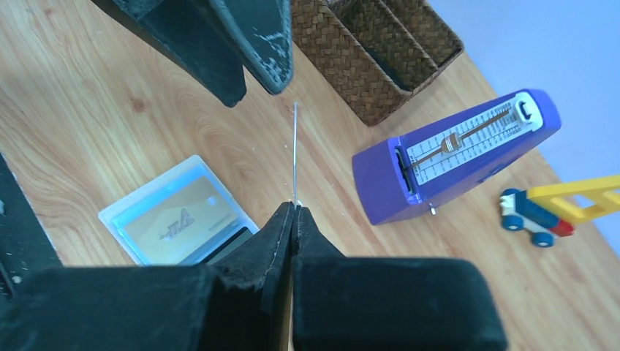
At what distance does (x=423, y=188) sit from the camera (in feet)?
1.09

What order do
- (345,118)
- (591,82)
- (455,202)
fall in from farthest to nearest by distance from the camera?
1. (591,82)
2. (455,202)
3. (345,118)

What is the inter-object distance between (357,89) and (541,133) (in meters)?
0.22

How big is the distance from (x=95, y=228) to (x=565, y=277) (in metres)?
0.64

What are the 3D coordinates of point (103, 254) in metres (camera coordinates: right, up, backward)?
(-0.172, -0.069, -0.263)

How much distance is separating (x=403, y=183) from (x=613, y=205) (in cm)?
30.0

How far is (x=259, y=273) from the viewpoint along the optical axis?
7.0cm

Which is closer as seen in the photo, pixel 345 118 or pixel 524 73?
pixel 345 118

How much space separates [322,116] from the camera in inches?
16.26

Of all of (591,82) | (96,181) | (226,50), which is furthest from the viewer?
(591,82)

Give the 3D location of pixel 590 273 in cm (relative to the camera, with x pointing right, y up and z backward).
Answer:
(47.5, -16.8, -52.1)

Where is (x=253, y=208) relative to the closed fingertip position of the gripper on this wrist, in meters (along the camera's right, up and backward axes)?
(-0.050, -0.019, -0.180)

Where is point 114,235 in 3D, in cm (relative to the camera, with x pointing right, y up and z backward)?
(-16.5, -5.3, -26.7)

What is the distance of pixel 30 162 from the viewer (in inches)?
10.44

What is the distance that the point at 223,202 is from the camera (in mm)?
311

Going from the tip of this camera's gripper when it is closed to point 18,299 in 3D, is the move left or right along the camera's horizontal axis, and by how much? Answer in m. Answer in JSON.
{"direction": "left", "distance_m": 0.024}

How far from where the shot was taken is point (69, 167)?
0.28m

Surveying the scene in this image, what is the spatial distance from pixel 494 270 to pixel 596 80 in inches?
13.75

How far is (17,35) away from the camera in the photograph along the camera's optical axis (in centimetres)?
29.9

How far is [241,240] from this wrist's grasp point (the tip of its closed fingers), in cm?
17.2

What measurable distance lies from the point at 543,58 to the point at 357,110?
365 millimetres

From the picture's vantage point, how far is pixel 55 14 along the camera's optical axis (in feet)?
1.05

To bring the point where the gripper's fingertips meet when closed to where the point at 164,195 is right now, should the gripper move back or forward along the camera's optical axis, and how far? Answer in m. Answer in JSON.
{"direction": "forward", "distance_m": 0.143}

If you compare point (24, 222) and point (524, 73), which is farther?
point (524, 73)

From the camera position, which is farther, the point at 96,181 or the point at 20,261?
the point at 96,181

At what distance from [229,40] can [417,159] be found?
0.27 meters

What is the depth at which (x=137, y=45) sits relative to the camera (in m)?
0.34
